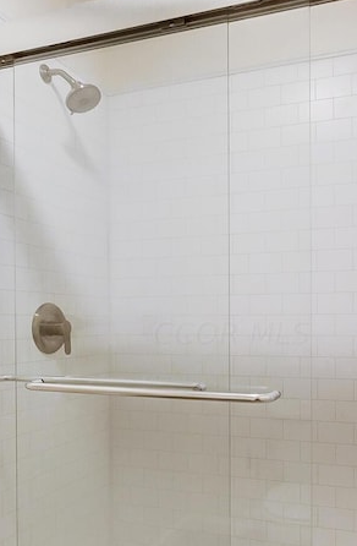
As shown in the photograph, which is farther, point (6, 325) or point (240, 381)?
point (6, 325)

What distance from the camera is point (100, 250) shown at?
1364 mm

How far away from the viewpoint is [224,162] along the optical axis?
4.07ft

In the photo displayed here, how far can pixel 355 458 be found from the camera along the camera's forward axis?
179cm

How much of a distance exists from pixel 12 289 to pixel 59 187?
1.00 feet

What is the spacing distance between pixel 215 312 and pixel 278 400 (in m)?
0.30

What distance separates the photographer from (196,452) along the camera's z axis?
1190mm

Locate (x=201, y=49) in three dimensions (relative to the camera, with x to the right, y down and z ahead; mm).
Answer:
(59, -504, 1268)

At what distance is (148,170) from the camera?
1.31 meters

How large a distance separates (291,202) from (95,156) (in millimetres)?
509

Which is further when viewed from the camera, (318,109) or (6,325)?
(318,109)

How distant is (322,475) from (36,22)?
1686 millimetres

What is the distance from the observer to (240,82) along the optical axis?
1252 mm

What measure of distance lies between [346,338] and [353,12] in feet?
3.82

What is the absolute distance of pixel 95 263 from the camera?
137 centimetres

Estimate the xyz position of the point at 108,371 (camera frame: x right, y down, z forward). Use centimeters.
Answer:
(-17, 25, 132)

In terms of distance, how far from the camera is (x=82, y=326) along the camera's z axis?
137 centimetres

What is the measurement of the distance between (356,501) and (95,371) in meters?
1.13

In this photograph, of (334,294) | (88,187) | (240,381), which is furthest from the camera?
(334,294)

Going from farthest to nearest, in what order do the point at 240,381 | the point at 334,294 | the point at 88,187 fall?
the point at 334,294
the point at 88,187
the point at 240,381

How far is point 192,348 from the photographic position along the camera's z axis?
48.0 inches

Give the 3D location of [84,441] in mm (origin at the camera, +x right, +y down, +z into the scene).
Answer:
(-246, 454, 1380)

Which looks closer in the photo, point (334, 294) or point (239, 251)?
point (239, 251)
